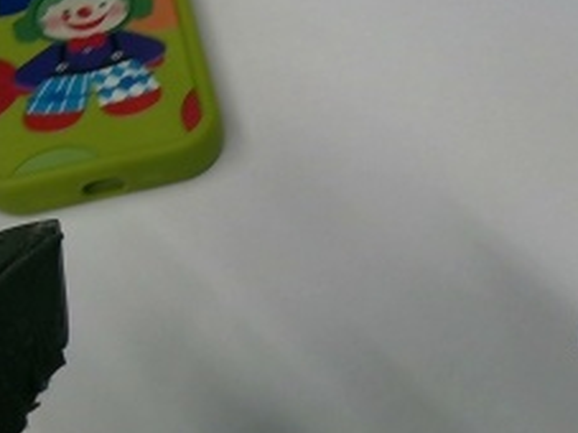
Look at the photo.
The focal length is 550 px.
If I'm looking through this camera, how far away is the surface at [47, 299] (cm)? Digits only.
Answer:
7.9
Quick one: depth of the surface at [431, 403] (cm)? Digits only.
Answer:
12.9
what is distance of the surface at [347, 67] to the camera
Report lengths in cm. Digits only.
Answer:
18.4
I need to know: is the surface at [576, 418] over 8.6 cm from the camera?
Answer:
Yes
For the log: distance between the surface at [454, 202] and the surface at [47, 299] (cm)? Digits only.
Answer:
11.3
